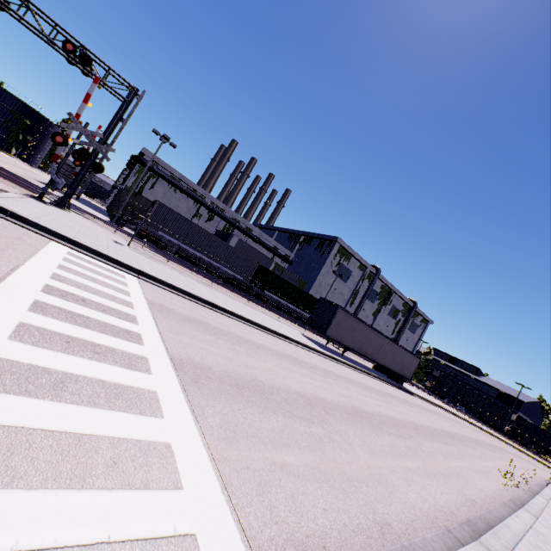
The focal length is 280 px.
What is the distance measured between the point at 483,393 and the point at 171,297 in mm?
72066

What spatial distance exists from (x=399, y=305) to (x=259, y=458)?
6494cm

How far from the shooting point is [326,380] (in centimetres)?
1165

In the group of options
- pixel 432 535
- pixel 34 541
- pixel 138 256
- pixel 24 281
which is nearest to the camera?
pixel 34 541

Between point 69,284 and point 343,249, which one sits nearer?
point 69,284

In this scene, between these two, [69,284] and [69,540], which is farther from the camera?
[69,284]

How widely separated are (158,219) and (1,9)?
14.5m

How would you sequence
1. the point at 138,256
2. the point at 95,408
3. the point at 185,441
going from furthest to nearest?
1. the point at 138,256
2. the point at 185,441
3. the point at 95,408

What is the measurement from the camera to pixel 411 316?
204 ft

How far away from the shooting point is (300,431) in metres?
5.39

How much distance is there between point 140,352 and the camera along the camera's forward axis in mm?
4984

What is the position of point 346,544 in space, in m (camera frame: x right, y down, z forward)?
(0.82, 3.09, 3.17)

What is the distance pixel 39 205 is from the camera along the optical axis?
13312 millimetres

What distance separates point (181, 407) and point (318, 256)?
47.0 m

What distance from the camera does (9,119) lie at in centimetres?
6238

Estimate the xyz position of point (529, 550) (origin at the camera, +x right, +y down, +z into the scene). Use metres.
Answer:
(4.78, 5.16, 5.17)

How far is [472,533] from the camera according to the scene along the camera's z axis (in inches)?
198

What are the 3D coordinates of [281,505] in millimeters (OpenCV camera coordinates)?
(75, 2674, 3199)

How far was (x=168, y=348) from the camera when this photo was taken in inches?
229

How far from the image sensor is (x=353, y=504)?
4.02m

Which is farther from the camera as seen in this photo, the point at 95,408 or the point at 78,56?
the point at 78,56

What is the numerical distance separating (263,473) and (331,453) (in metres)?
2.20

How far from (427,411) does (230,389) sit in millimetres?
22701
